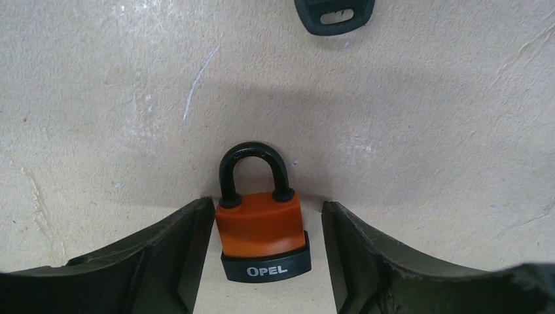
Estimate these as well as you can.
- Which is farther away in this picture, the spot at pixel (142, 40) or the spot at pixel (242, 258)? Reply in plain English.
- Between the spot at pixel (142, 40) and the spot at pixel (242, 258), the more distant from the lens is the spot at pixel (242, 258).
- Is the separation between the spot at pixel (537, 21) and the camera under 7.6 cm?
- No
- How far is the spot at pixel (289, 184) from me, looking through this camera? Reply in plain English.
- Measured from the camera, the spot at pixel (289, 184) is 14.7 cm away.
- How far from the camera would you say the spot at pixel (138, 61) is? Reply in plain English.
- The photo places the spot at pixel (138, 61) at a depth of 11.6 cm.
- Relative to the camera, is the spot at pixel (393, 114) nearer than the spot at pixel (370, 197)?
- Yes
